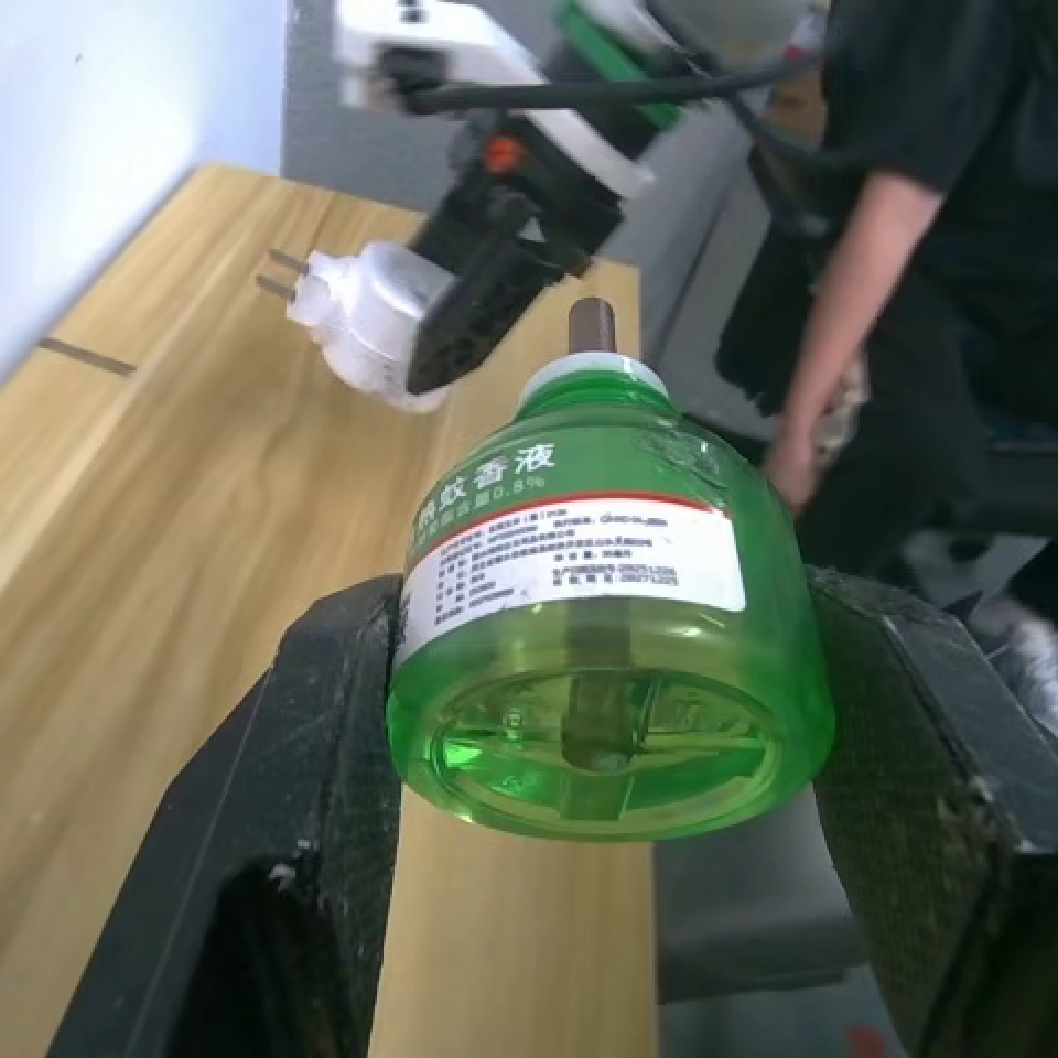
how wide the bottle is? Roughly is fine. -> 5 cm
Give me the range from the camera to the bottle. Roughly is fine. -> 7 cm
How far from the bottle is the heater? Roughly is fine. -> 26 cm
